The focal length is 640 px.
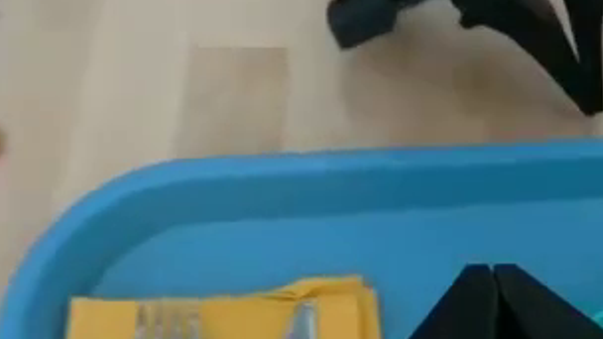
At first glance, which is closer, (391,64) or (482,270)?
(482,270)

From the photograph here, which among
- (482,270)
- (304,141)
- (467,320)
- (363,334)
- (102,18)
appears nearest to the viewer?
(467,320)

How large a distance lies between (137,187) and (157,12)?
0.106 m

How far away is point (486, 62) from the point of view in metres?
0.307

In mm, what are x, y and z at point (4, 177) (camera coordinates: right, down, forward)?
(-125, 4, 306)

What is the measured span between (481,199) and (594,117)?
0.073m

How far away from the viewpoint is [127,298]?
0.273 m

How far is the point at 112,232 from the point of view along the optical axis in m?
0.276

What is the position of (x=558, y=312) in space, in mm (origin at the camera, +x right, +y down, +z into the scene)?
(34, 19, 80)

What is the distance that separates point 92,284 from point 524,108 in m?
0.202

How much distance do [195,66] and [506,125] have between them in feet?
0.494

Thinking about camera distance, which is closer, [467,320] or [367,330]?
[467,320]

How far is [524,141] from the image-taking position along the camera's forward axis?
286 mm

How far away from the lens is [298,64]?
1.037 ft

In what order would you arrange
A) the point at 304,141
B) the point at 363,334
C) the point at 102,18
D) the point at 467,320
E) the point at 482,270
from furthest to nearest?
the point at 102,18
the point at 304,141
the point at 363,334
the point at 482,270
the point at 467,320

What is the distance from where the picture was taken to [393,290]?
0.264 meters

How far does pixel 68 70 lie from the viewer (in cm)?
32.7

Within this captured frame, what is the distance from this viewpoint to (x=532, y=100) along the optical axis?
295mm

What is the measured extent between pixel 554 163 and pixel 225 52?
0.165 meters

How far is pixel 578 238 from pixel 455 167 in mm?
64

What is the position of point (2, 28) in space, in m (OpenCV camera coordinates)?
(-0.140, -0.068, 0.340)

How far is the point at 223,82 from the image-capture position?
316mm

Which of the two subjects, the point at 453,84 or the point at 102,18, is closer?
the point at 453,84
